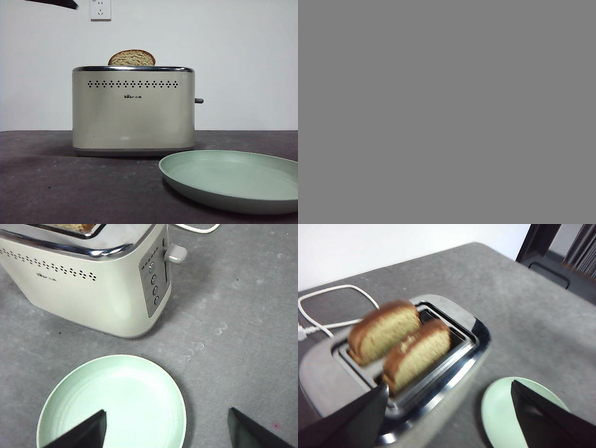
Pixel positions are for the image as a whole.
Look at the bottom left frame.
**left shift needed to align gripper with the plate located at (112, 413)?**
yes

**does the grey lever located at (176, 253) fall within 6 inches of gripper tips**
no

**How much farther forward along the gripper's pointing direction is the plate located at (112, 413) than the fingertips? (in inches) No need to be exact. Number only.**
8

